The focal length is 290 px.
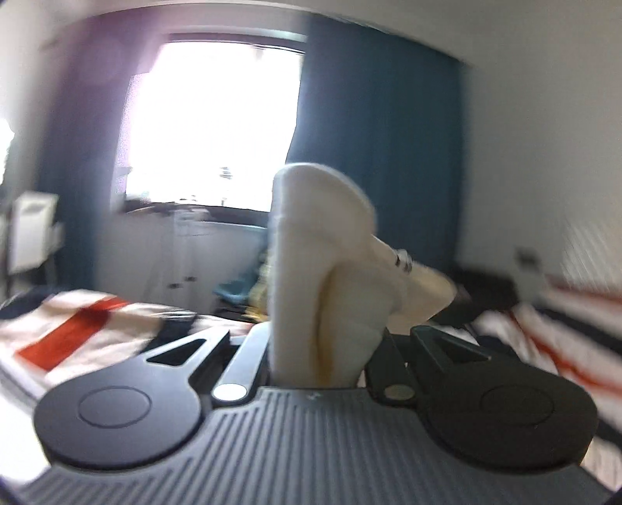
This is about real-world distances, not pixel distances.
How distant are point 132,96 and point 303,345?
228.3cm

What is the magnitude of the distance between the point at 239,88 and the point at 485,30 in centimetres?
197.8

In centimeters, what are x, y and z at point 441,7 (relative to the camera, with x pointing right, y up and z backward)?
(100.8, 188.7, -159.6)

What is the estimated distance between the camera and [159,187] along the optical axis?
5.964 ft

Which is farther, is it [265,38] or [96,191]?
[265,38]

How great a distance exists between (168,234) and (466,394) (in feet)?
6.285

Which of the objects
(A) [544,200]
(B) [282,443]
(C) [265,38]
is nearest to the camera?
(B) [282,443]

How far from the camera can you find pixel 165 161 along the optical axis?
1818 mm

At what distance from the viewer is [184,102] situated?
5.920 ft

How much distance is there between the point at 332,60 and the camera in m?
1.724

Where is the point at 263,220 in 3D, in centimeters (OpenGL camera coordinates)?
(-33.5, 13.4, -181.0)

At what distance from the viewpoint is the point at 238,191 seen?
6.263ft

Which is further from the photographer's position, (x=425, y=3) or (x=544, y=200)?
(x=425, y=3)

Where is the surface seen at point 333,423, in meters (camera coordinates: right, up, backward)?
(0.003, -0.035, -0.048)

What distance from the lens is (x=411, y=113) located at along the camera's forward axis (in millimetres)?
1867

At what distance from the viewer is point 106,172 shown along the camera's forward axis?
1552 mm

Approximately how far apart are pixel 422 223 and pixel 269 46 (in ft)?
5.805

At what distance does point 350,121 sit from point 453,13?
1.401 m

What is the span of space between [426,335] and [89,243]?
2102mm

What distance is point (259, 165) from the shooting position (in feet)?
6.255

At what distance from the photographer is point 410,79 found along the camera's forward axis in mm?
1843

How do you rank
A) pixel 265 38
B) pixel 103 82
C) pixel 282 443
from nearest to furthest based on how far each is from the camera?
1. pixel 282 443
2. pixel 103 82
3. pixel 265 38
